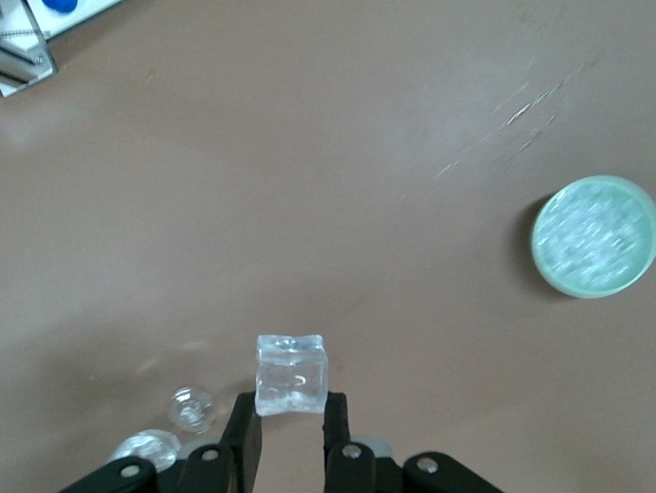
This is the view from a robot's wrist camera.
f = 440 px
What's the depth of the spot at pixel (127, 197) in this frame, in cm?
~59 centimeters
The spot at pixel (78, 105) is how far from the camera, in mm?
~582 millimeters
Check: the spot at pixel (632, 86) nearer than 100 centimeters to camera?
Yes
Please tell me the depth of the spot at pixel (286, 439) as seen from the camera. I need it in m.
~0.61 meters
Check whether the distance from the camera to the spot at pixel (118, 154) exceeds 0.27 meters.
Yes
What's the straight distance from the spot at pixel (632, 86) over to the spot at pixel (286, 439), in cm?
~63 centimeters
